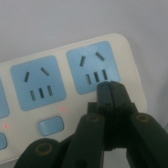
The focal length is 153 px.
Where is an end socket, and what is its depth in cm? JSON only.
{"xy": [92, 72], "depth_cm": 11.5}
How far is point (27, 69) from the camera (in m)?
0.111
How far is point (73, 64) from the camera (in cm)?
11.4
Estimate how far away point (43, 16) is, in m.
0.145
